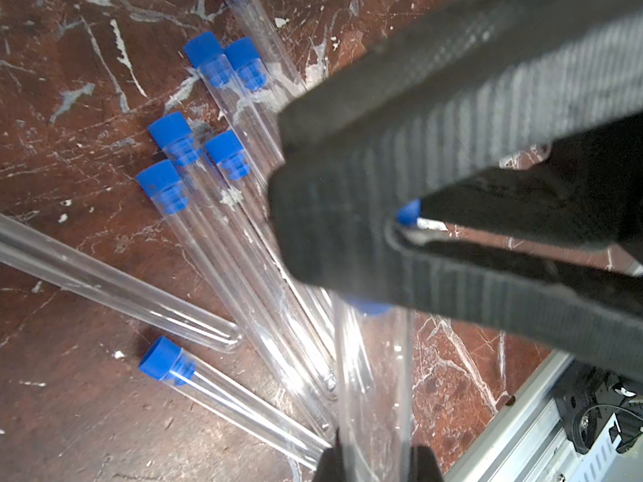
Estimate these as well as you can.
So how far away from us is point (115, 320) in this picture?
188 mm
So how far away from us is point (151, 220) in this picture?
195 mm
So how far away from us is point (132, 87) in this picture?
193 mm
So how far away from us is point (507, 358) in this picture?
294 mm
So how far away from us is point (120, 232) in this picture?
190 mm
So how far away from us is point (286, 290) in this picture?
218 mm
